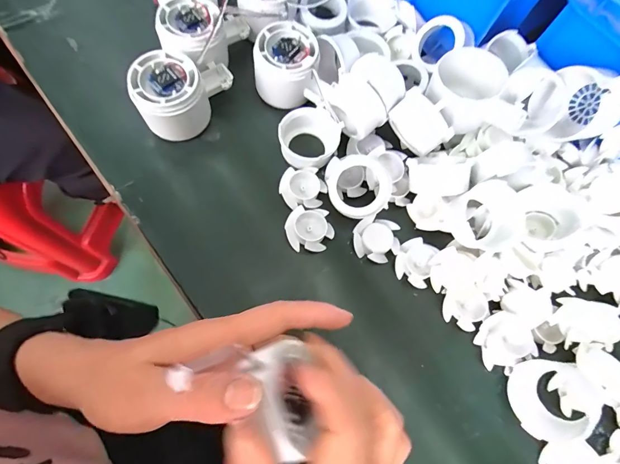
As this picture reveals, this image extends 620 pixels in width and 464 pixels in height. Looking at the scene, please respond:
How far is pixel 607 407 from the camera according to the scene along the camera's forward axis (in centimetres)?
26.9

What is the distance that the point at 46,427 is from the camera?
263mm

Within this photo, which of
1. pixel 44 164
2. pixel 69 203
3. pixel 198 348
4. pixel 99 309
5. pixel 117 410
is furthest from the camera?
pixel 69 203

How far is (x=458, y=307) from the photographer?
0.29 meters

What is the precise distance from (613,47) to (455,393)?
310 mm

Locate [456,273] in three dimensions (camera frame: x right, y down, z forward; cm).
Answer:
(11.9, 3.4, 28.5)

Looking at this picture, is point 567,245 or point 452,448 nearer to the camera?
point 452,448

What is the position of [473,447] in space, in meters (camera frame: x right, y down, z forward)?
(0.124, 0.164, 0.265)

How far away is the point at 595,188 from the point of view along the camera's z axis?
0.31m

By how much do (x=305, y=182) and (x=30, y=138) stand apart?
0.43 m

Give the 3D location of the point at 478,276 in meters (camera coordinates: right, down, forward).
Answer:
(0.136, 0.036, 0.282)

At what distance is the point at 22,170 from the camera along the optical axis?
524mm

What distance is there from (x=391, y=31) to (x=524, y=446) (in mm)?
391

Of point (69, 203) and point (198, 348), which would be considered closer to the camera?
point (198, 348)

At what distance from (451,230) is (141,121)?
0.956ft

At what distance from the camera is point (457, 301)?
28.9 cm

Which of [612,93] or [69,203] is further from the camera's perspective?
[69,203]

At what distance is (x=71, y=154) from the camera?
0.52 m

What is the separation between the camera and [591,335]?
290 millimetres

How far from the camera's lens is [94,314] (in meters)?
0.25

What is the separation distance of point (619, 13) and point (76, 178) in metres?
0.69

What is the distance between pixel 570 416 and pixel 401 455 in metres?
0.17

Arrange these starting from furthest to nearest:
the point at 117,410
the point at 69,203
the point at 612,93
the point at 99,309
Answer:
the point at 69,203
the point at 612,93
the point at 99,309
the point at 117,410
